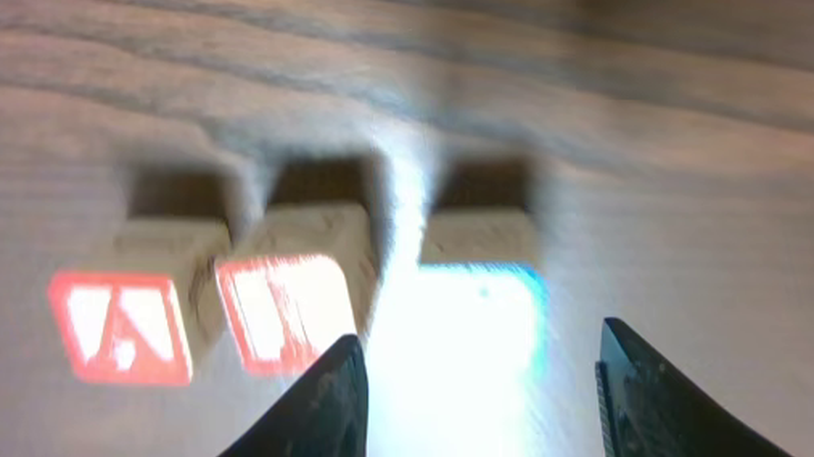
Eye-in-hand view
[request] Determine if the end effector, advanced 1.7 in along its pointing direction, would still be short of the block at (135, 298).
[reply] nope
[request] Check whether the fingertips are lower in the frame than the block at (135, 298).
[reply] yep
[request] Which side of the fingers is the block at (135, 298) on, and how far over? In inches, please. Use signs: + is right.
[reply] -3.0
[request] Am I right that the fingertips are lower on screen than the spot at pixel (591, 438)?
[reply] nope
